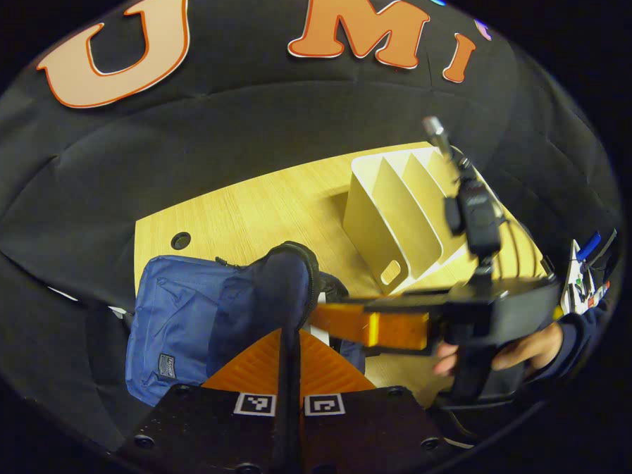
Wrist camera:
Give a pixel on the cream bookshelf, and its distance along the optical axis in inches.
<398, 216>, 17.7 inches
what is distance of the blue schoolbag at pixel <187, 322> to the camera
Give it in inches.
Approximately 11.5 inches
Could you estimate how far the wooden table at pixel <257, 210> is from the camera? Give it in inches.
Approximately 22.5 inches
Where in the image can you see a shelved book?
I can't tell, because I don't see any shelved book.
